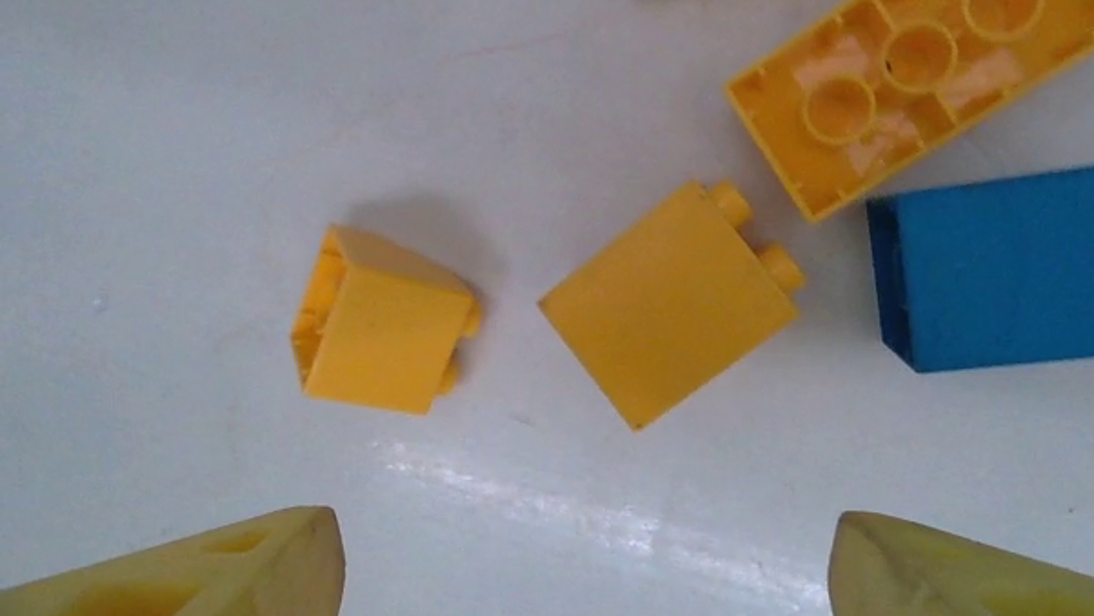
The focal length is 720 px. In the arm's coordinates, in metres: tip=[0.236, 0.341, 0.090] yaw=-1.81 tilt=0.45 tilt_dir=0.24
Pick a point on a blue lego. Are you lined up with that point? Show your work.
Blue lego: at (1031, 268)
Where the gripper would land: (657, 413)
Offset right in the image ~ 0.066 m
Offset up in the image ~ 0.036 m
Image right, in the arm's axes = (cos(yaw), sin(yaw)) = (cos(-1.81), sin(-1.81)) = (-0.237, -0.972)
Image up, in the arm's axes = (-sin(yaw), cos(yaw)) = (0.972, -0.237)
Move = offset right * image right + offset up * image up = 0.066 * (-0.237, -0.972) + 0.036 * (0.972, -0.237) = (0.019, -0.073) m
Goal = tip + move = (0.236, 0.341) + (0.019, -0.073) = (0.255, 0.268) m
Distance to move = sqrt(0.019**2 + (-0.073)**2) = 0.075 m
Lined up (within 0.02 m)? 0.075 >= 0.02, so no
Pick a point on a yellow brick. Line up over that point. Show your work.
Yellow brick: at (676, 300)
Where the gripper would land: (657, 413)
Offset right in the image ~ 0.007 m
Offset up in the image ~ 0.029 m
Image right, in the arm's axes = (cos(yaw), sin(yaw)) = (cos(-1.81), sin(-1.81)) = (-0.237, -0.972)
Image up, in the arm's axes = (-sin(yaw), cos(yaw)) = (0.972, -0.237)
Move = offset right * image right + offset up * image up = 0.007 * (-0.237, -0.972) + 0.029 * (0.972, -0.237) = (0.027, -0.014) m
Goal = tip + move = (0.236, 0.341) + (0.027, -0.014) = (0.263, 0.327) m
Distance to move = sqrt(0.027**2 + (-0.014)**2) = 0.030 m
Lined up before moving (within 0.02 m)? 0.030 >= 0.02, so no
